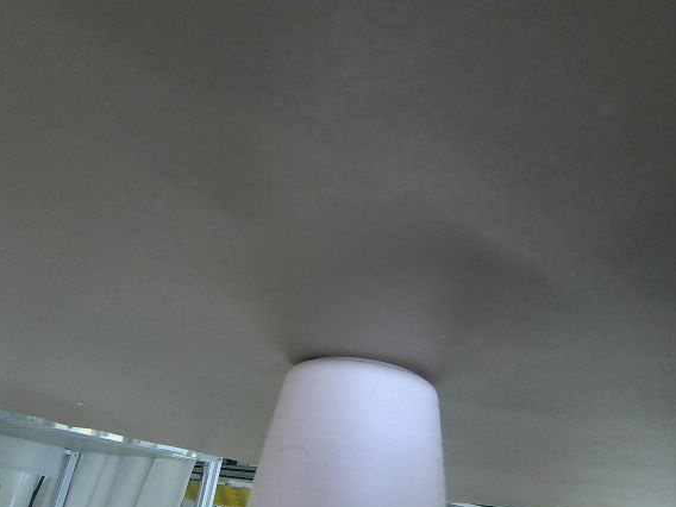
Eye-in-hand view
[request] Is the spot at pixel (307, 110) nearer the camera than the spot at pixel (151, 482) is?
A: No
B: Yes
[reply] B
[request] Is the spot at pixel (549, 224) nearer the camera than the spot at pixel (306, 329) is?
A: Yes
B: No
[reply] A
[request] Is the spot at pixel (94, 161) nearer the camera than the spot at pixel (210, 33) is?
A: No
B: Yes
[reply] A
